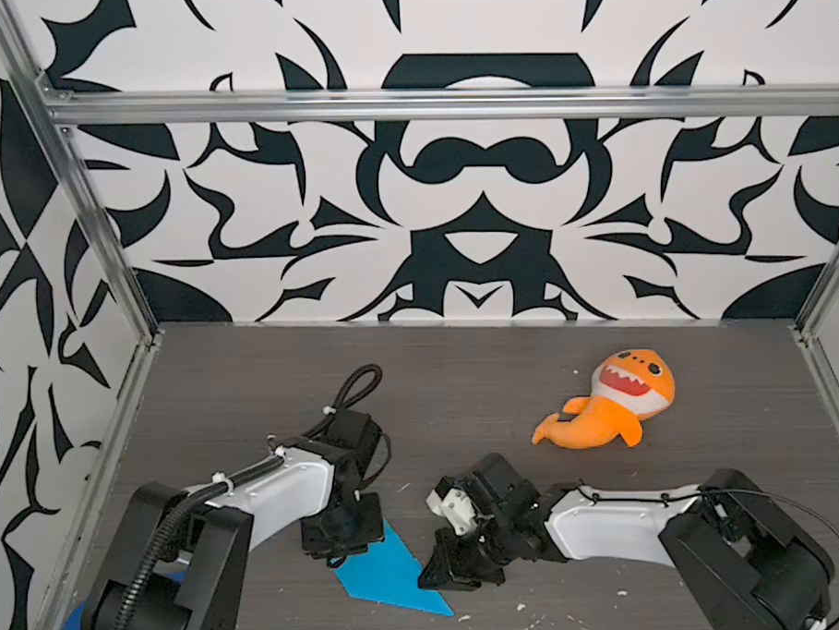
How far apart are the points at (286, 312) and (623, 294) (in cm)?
60.9
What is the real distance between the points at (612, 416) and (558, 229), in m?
0.328
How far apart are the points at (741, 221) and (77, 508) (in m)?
1.140
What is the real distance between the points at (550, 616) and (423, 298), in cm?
60.7
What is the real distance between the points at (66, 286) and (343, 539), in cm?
59.2
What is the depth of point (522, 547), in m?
0.748
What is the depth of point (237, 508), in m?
0.541
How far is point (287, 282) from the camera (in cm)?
122.1
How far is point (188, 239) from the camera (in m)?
1.152
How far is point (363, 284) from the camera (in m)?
1.224
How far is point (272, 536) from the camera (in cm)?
61.6
